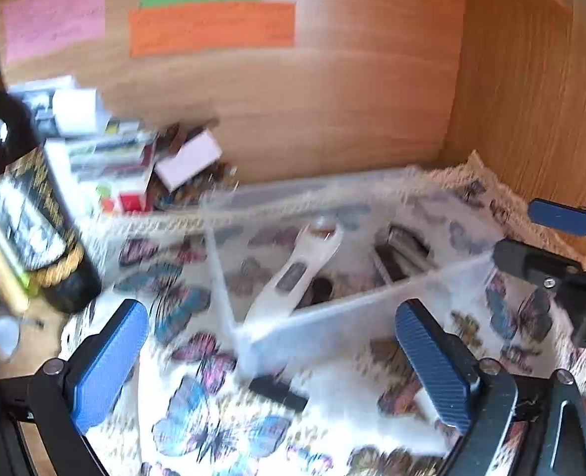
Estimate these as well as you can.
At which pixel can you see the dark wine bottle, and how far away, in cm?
(24, 193), 16 centimeters

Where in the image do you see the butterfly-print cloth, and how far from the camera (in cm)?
(223, 432), 18 centimeters

